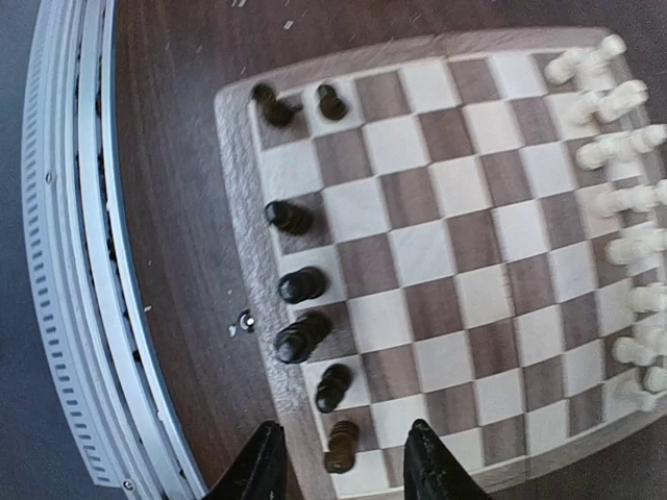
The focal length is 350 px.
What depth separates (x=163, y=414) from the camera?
8.71 inches

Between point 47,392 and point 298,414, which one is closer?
point 298,414

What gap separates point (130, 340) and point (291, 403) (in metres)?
0.137

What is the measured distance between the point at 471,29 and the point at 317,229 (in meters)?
0.184

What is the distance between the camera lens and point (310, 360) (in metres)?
0.188

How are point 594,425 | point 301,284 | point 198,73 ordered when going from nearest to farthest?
point 301,284 → point 594,425 → point 198,73

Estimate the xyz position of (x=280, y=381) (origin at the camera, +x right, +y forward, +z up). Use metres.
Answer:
(-0.033, 0.190, -0.076)

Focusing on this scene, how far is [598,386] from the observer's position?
16.9cm

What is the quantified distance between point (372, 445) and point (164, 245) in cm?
18.7

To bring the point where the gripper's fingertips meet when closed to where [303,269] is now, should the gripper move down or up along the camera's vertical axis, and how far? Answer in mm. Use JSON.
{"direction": "up", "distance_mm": 43}

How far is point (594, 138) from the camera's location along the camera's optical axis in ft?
0.575

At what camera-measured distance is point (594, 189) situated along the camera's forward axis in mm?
175

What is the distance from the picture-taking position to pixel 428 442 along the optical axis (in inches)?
3.01

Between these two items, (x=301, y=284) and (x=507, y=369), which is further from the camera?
(x=507, y=369)

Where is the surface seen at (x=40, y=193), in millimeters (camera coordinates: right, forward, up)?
(-270, 238, 49)

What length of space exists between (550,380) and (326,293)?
0.143 metres

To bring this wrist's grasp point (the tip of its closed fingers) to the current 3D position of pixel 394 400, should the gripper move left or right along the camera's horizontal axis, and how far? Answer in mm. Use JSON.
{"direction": "right", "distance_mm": 29}

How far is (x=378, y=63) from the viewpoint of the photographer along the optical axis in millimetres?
189

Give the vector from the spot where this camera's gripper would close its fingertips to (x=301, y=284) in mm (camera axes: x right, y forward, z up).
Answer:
(-17, 53, 39)

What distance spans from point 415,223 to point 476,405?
0.110 meters

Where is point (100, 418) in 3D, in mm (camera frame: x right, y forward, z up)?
(-198, 224, -142)

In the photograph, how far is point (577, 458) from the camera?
0.168m

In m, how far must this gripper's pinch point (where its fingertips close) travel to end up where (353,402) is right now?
0.098

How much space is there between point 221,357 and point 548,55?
11.60 inches

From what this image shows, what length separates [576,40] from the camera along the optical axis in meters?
0.178

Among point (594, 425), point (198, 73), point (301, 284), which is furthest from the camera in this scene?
point (198, 73)
